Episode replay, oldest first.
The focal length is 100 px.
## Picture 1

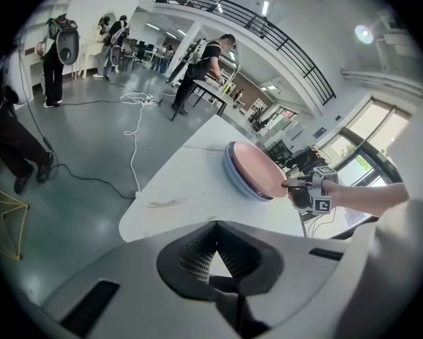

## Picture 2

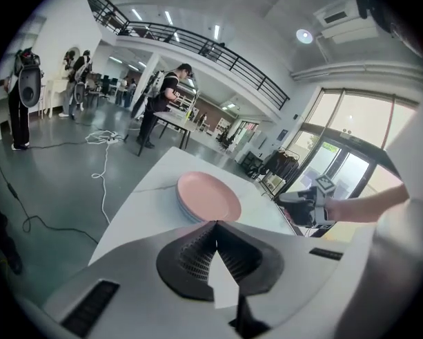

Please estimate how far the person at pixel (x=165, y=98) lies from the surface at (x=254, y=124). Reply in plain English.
Roughly 504.5 centimetres.
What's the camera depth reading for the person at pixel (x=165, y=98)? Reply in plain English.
Close to 143.0 centimetres.
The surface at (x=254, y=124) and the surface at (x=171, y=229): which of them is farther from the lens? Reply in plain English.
The surface at (x=254, y=124) is the farther one.
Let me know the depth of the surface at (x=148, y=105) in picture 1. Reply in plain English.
Approximately 153.6 centimetres.
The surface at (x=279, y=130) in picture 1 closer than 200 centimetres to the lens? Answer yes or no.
no
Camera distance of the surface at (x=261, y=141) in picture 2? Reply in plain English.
Roughly 421.4 centimetres.
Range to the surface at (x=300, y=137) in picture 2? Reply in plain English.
Close to 290.6 centimetres.
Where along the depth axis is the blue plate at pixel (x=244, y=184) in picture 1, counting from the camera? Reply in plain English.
Maybe 27.3 centimetres.
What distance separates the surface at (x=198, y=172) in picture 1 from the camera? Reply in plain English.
About 26.4 centimetres from the camera.
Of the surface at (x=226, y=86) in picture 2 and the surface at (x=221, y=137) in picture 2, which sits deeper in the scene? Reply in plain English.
It's the surface at (x=221, y=137) in picture 2.
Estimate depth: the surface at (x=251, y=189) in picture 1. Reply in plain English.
I'd estimate 26.7 centimetres.
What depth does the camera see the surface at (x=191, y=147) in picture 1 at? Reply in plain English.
Roughly 30.4 centimetres from the viewpoint.
